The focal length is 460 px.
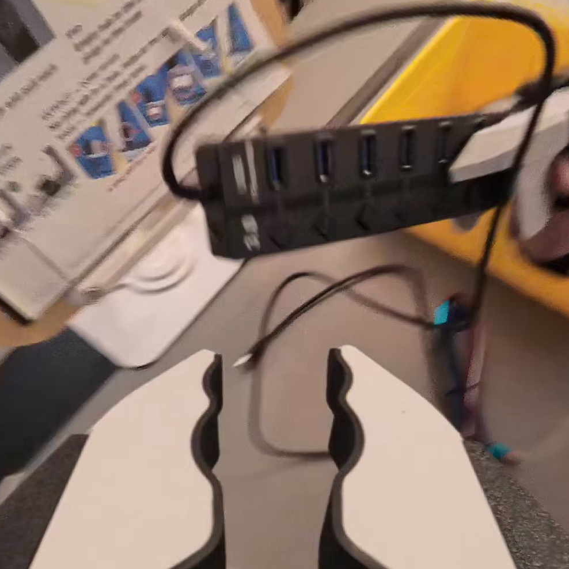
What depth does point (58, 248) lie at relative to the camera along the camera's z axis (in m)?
0.333

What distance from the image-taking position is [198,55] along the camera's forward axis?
1.258ft

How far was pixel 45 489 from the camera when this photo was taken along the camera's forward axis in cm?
7.4

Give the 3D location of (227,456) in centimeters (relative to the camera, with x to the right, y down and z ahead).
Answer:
(-5.3, 16.3, 39.9)

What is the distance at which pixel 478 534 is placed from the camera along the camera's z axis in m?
0.067

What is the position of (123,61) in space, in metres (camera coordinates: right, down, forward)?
(-0.108, -0.137, 0.348)

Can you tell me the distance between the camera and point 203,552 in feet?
0.205

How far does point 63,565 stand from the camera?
0.060 meters

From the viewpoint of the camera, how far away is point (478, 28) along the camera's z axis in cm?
55.3

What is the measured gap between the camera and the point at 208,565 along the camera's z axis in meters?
0.062

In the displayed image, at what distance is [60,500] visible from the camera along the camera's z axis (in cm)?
7.1
